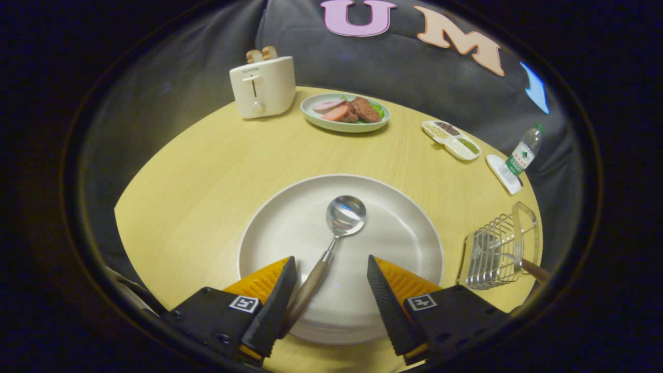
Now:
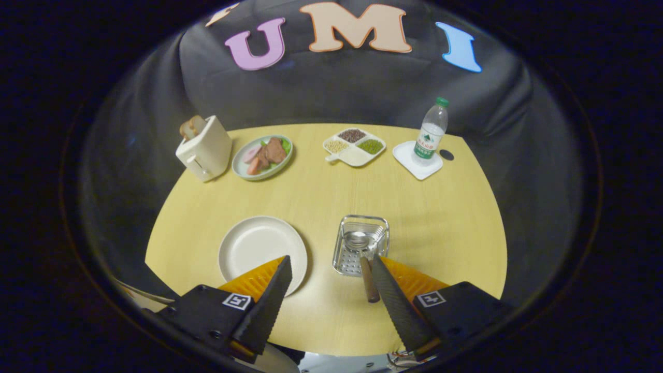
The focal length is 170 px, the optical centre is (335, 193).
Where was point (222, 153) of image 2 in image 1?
[287, 94]
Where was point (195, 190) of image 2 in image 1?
[227, 126]
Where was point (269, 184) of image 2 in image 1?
[357, 141]
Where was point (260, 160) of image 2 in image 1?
[348, 111]
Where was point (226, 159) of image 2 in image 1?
[288, 102]
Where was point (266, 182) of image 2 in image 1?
[351, 138]
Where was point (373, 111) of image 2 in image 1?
[459, 114]
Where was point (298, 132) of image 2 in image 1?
[383, 105]
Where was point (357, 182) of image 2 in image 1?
[463, 175]
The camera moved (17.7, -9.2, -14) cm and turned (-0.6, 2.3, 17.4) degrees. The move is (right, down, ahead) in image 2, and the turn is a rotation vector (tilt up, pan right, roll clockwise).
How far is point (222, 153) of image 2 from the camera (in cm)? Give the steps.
In image 1: (287, 94)
Lens distortion: too large to triangulate
Depth by eye ≈ 49.3 cm
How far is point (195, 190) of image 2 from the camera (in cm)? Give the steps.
In image 1: (227, 126)
Lens distortion: too large to triangulate
Depth by eye ≈ 47.2 cm
